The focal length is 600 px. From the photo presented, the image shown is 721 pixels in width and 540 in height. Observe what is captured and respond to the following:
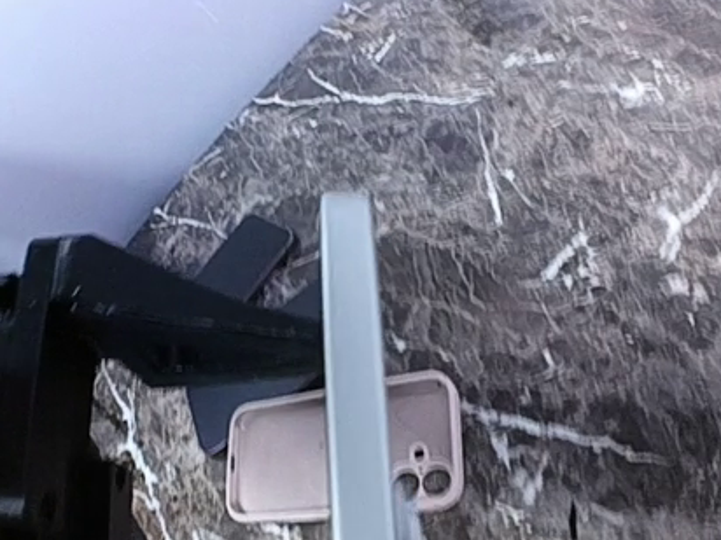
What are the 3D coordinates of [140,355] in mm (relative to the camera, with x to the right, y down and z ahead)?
(-55, 21, 141)

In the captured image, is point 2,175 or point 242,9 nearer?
point 2,175

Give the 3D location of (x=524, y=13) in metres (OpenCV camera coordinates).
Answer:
(0.147, -0.232, 0.495)

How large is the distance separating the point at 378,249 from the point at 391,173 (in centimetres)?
7.1

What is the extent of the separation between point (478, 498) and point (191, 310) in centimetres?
21.2

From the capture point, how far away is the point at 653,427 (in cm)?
26.5

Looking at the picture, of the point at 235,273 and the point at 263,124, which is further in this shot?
the point at 263,124

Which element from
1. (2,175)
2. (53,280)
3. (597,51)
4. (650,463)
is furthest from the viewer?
(2,175)

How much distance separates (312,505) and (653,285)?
0.755 ft

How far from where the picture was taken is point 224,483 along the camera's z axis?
37.3 centimetres

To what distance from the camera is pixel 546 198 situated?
14.69 inches

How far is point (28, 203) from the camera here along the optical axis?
56.6cm

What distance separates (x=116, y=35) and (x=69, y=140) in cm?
12.2

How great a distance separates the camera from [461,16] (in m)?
0.537

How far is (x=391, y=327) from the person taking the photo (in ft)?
1.242

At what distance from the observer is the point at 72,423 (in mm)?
131

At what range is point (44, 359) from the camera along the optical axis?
0.124 metres

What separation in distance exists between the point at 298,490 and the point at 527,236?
8.21 inches

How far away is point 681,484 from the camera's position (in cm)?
24.2

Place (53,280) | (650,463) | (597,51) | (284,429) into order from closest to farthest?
(53,280)
(650,463)
(284,429)
(597,51)

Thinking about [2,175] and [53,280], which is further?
[2,175]

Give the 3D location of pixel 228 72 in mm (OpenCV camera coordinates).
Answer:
(-154, -232, 667)

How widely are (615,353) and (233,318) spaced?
23.0 cm
